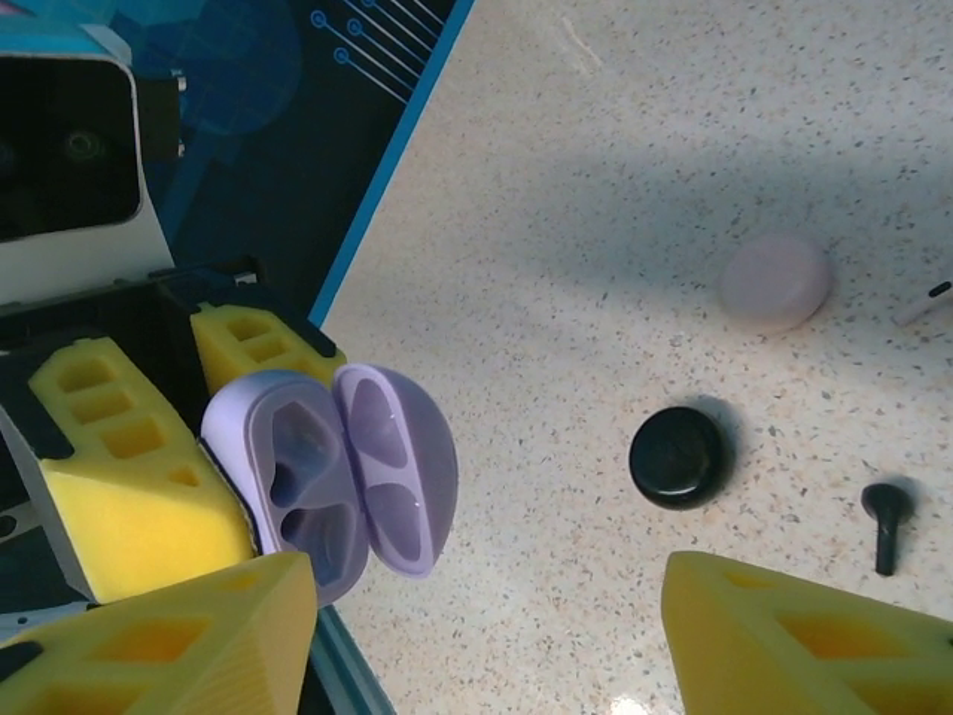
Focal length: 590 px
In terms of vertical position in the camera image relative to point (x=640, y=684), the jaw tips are further up.
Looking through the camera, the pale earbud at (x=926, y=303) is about 222 mm away.
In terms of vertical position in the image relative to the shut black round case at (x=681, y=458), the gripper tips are further down.
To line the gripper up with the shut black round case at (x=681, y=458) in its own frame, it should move 90 mm right and 84 mm down.
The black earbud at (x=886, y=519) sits 186 mm from the gripper's fingertips.
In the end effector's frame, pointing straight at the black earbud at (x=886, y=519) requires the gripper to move down.
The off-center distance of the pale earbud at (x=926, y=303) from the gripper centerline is 171 mm right.
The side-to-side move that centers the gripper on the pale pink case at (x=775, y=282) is 131 mm right.
